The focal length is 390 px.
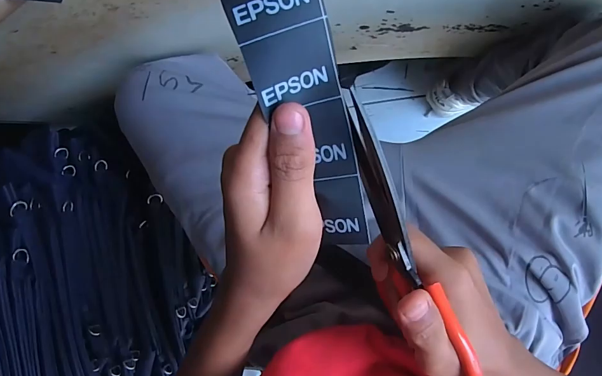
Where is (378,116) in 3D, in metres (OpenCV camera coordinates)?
(0.171, -0.166, 0.868)

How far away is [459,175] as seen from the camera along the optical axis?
35.1 centimetres

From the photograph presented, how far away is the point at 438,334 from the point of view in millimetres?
176

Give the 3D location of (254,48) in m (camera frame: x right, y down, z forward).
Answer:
(-0.021, -0.060, 0.159)

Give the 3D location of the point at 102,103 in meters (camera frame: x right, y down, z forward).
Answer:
(-0.346, -0.158, 0.609)

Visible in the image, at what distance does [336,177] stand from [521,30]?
0.510m

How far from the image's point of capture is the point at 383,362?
0.275m

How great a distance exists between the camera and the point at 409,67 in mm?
863

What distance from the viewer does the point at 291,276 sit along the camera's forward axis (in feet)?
0.696

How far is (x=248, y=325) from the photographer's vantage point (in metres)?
0.240

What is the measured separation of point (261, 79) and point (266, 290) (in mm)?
117

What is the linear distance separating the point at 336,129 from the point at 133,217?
51.4cm

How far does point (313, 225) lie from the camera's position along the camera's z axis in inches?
7.69

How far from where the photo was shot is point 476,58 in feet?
2.042

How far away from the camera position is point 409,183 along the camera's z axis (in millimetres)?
366
